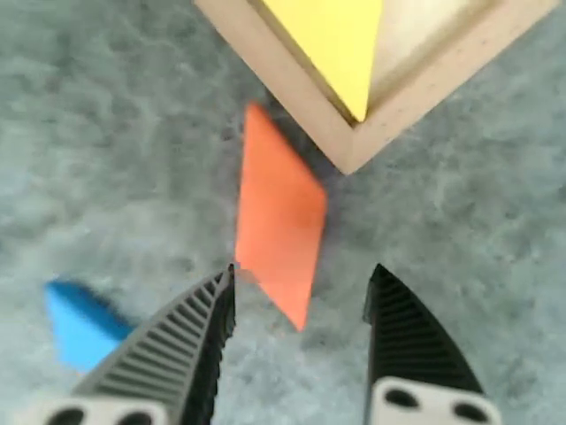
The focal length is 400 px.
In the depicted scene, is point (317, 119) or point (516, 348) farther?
point (516, 348)

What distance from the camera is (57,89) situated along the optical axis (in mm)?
112

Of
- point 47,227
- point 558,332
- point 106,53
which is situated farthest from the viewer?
point 558,332

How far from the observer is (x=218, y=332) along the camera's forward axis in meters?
0.103

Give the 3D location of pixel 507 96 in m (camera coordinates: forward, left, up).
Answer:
(0.117, -0.066, 0.034)

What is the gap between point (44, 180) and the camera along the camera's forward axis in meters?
0.122

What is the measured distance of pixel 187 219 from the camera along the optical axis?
0.129 m

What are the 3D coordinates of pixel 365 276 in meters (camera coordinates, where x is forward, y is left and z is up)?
(0.142, -0.030, -0.022)

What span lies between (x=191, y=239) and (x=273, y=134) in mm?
45

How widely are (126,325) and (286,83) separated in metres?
0.101

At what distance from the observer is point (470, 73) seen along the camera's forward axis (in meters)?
0.107

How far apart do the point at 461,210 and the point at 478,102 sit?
35 millimetres

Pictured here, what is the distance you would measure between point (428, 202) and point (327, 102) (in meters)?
0.049

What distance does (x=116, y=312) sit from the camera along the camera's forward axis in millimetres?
143

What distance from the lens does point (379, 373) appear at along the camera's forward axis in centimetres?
8.2

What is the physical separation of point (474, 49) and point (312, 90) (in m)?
0.043

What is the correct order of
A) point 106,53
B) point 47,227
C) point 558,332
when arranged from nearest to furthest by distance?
point 106,53 → point 47,227 → point 558,332

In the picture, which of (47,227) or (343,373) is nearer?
(47,227)

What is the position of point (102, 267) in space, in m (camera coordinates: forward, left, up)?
(0.135, 0.061, -0.018)

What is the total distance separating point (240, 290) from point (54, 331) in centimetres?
7.0

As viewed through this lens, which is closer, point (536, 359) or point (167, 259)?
point (167, 259)

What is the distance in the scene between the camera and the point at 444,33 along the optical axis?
108 mm

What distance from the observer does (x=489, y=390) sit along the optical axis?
170 mm
